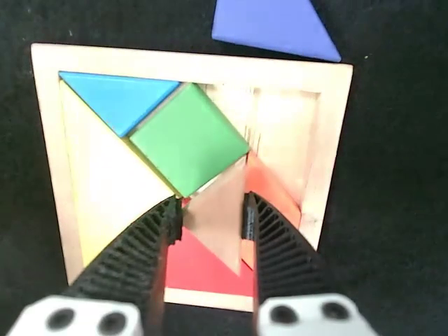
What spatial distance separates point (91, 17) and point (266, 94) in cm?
7.4

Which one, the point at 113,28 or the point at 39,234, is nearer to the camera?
the point at 113,28

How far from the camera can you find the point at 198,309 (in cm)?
16.7

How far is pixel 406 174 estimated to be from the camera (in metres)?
0.134

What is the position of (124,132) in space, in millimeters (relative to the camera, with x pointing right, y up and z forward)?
(-40, 13, 134)

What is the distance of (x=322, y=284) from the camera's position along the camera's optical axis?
86mm

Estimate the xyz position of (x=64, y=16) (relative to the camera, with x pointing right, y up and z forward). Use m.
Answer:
(-0.061, 0.057, 0.125)

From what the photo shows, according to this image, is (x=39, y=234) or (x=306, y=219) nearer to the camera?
(x=306, y=219)

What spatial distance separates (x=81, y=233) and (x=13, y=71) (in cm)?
7.8

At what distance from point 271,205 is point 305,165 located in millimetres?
28

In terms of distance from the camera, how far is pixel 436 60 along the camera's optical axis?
4.64 inches

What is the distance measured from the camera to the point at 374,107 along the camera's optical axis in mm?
126

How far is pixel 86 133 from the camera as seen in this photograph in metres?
0.136

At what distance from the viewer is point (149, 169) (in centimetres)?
14.0

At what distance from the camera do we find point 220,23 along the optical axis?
11.4 cm

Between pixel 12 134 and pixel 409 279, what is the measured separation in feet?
0.642
